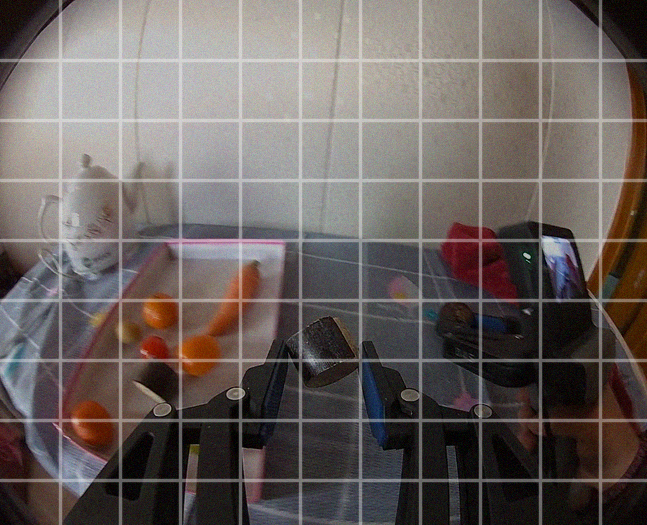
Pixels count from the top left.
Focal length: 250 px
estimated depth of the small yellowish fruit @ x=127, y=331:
19.0 cm
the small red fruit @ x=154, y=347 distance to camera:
18.1 cm
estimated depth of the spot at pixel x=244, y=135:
34.0 cm
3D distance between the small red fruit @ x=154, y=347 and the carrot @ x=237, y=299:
10.0 cm
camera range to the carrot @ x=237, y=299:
24.6 cm
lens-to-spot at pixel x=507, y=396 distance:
18.3 cm
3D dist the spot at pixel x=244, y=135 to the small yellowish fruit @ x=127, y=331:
33.3 cm
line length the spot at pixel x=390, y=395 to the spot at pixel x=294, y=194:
37.6 cm
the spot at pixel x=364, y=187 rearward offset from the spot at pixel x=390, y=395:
30.1 cm
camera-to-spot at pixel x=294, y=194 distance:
39.7 cm
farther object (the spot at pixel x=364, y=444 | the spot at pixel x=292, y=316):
The spot at pixel x=292, y=316
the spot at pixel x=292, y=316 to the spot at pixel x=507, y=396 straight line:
25.1 cm
